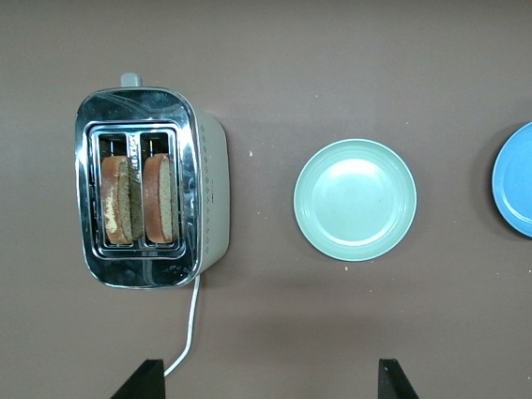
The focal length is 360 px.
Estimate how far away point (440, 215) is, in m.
0.610
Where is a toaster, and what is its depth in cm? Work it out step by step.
Position in the image: (133, 121)
Edge pixels: (148, 87), (156, 287)
Span in pixels = sqrt((156 - 148)^2 + (287 - 87)^2) = 200 px
Real span: about 24.3 cm
Depth = focal length * real span / span in pixels = 360 * 24.3 / 200 = 43.7 cm
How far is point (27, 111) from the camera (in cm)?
61.8
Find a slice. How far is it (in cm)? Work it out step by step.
Position in the image: (158, 201)
Edge pixels: (156, 154), (159, 243)
Span in pixels = sqrt((159 - 156)^2 + (243 - 154)^2) = 89 px
Real span: about 10.2 cm
Depth = focal length * real span / span in pixels = 360 * 10.2 / 89 = 41.3 cm
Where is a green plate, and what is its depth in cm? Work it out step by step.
Position in the image: (354, 201)
Edge pixels: (294, 199), (416, 199)
Span in pixels = 416 - 294 = 122 px
Real span: about 19.8 cm
Depth = focal length * real span / span in pixels = 360 * 19.8 / 122 = 58.4 cm
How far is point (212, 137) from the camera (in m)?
0.514
